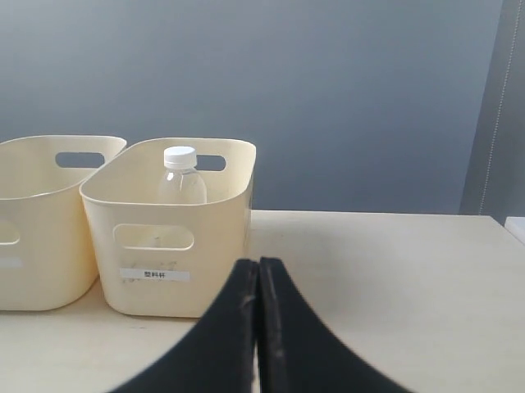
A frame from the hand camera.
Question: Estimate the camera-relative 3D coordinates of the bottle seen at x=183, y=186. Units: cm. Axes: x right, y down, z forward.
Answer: (-9.7, 0.9, 50.0)

